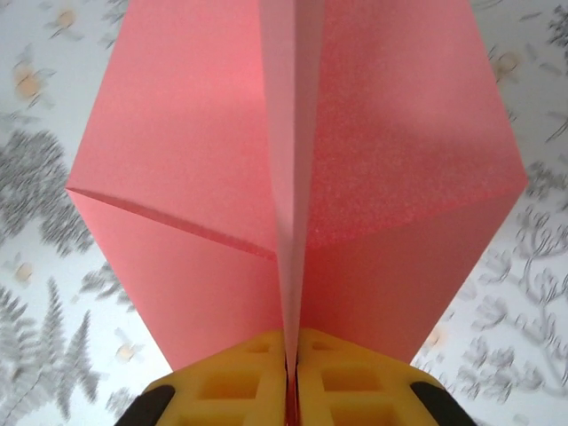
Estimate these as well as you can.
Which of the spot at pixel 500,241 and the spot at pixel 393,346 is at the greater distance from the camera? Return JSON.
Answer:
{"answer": "spot at pixel 500,241"}
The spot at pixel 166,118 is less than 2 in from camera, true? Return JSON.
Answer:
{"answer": false}
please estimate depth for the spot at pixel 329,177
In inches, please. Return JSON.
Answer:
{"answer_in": 3.4}
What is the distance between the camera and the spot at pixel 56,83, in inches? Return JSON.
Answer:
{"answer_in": 7.4}
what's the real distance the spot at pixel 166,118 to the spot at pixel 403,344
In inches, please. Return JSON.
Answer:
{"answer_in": 3.7}
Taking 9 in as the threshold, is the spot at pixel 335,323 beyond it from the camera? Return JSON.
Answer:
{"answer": false}
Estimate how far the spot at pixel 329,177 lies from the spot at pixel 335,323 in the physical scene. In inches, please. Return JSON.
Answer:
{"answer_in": 1.5}
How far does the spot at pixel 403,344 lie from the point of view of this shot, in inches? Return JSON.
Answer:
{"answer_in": 4.1}
